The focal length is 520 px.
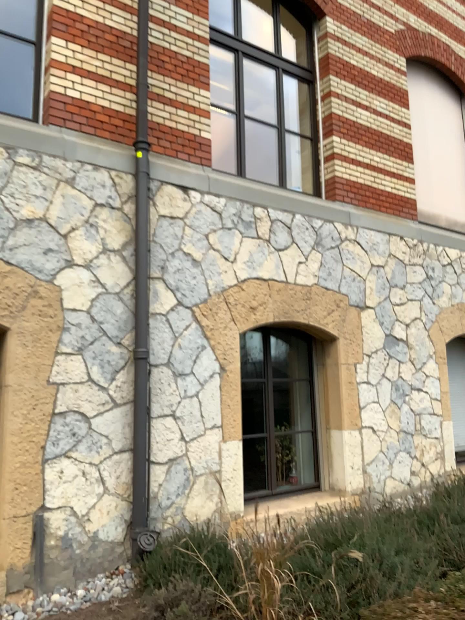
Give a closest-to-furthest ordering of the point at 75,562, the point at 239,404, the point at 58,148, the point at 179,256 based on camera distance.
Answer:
the point at 75,562 < the point at 58,148 < the point at 179,256 < the point at 239,404

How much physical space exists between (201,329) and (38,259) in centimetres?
149

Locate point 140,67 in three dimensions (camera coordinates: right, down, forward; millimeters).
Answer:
(-801, -2071, 4551)

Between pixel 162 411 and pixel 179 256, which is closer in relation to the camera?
pixel 162 411

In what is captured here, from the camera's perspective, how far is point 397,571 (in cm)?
282

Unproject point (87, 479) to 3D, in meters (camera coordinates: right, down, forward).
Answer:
(-1.06, 1.30, 3.81)

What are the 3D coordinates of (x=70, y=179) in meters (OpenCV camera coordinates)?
(-1.27, -0.97, 4.06)

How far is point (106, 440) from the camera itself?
3.94 meters

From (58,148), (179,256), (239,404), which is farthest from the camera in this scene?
(239,404)

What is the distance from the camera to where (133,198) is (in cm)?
436

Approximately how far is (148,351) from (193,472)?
1.08 metres

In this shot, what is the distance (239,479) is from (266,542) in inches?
74.6

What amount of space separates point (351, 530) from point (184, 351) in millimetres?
1934

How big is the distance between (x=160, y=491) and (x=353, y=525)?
1550 millimetres

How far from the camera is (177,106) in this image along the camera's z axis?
4.96 m

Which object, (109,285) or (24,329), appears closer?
(24,329)

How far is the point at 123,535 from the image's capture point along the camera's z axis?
3881 mm

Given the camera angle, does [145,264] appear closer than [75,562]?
No

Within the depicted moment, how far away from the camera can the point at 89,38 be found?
4.45 metres

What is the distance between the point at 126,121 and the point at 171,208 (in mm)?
862

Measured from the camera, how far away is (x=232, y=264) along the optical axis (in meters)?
4.88

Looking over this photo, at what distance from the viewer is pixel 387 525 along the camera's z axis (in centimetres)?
344

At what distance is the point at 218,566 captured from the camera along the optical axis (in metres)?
3.41
